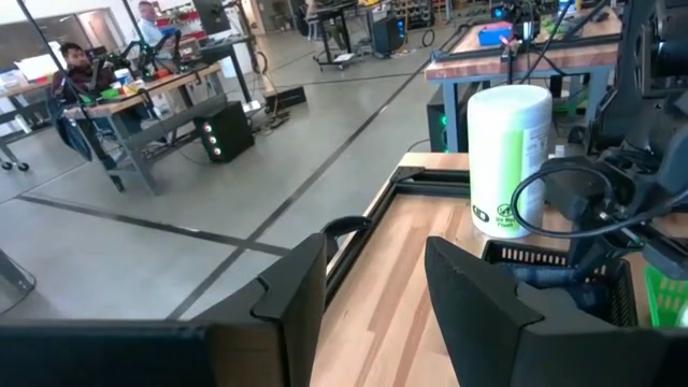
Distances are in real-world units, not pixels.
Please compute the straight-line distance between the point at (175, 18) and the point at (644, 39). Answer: 5186 mm.
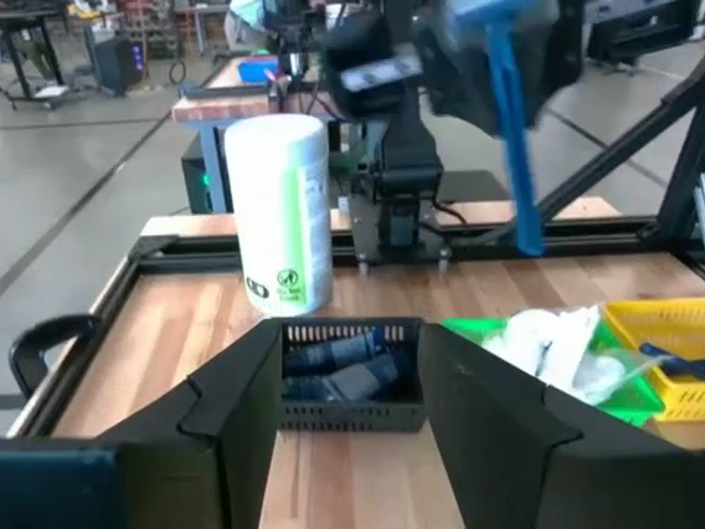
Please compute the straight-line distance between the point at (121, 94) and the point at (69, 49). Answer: 785 mm.
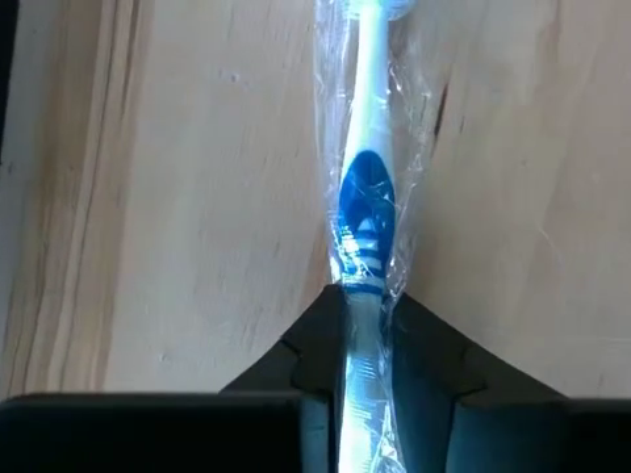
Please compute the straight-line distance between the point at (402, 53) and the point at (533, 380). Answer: 71 mm.
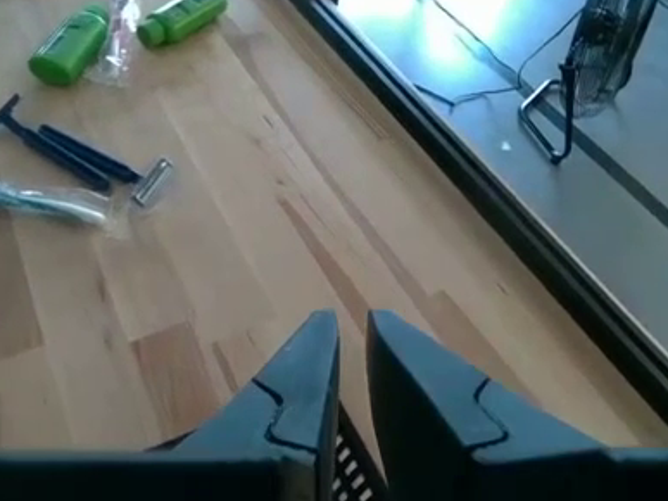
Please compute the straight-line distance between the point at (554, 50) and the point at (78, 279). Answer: 2347 mm.
